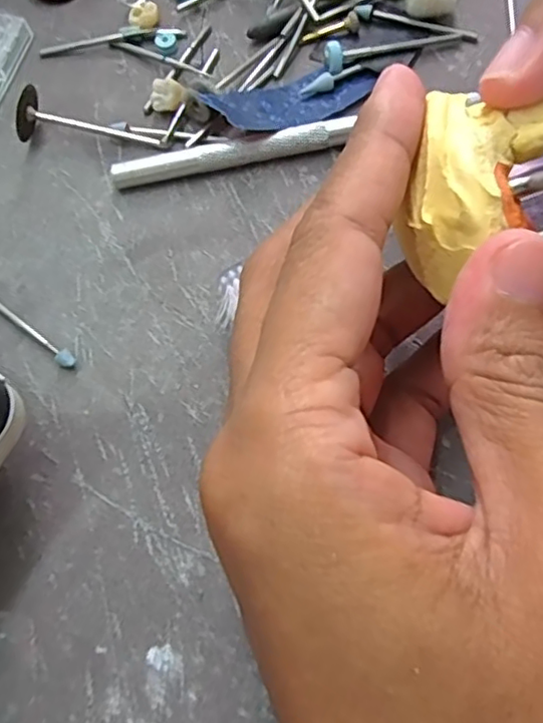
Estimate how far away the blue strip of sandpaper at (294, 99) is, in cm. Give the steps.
Edge pixels: (205, 107), (376, 77)
Physical size: about 5.5 cm
Size in pixels = sqrt((376 - 205)^2 + (107 - 77)^2) = 174 px
Focal length: about 620 px
Depth = focal length * physical size / size in pixels = 620 * 5.5 / 174 = 19.6 cm
